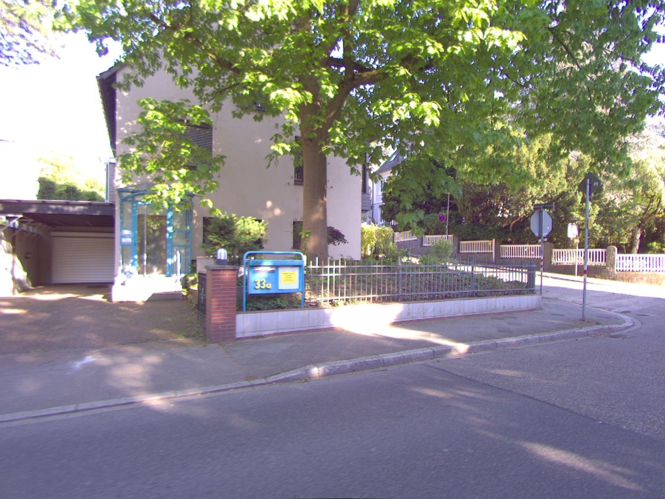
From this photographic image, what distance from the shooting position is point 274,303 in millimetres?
7510

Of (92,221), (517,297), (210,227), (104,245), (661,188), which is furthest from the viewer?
(661,188)

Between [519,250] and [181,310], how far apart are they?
857 inches

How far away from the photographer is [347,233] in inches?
676

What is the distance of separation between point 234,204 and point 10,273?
8076mm

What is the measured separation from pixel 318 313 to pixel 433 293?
320 cm

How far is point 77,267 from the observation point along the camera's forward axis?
19812mm

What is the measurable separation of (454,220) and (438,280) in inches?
771

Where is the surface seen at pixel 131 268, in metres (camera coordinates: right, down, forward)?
(-6.01, 0.55, 12.45)

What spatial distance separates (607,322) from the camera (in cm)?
890

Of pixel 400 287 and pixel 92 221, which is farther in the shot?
pixel 92 221

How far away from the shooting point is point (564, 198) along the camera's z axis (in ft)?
73.2

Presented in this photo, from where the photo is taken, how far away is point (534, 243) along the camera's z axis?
24.6 m

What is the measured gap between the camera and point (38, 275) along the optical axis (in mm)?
19191

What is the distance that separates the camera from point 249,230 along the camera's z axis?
7.64 m

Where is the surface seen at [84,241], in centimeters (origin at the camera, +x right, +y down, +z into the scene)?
(-1184, -38, 1995)

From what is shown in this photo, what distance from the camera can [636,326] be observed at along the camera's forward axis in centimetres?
895

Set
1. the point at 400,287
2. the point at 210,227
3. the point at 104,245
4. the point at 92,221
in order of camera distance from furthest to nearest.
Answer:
1. the point at 104,245
2. the point at 92,221
3. the point at 400,287
4. the point at 210,227

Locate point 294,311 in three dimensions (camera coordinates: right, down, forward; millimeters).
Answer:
(-675, 1079, 7440)

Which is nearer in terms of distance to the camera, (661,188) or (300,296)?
(300,296)

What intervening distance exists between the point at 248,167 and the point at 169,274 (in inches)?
200

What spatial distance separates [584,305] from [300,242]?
871 cm

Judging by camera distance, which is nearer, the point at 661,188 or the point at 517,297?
the point at 517,297
